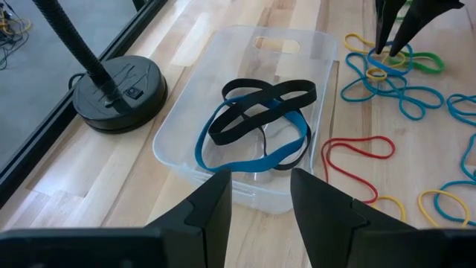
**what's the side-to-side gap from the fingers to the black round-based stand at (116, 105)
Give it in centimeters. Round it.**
Left: 17 centimeters

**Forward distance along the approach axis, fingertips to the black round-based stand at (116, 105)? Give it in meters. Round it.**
~0.21 meters

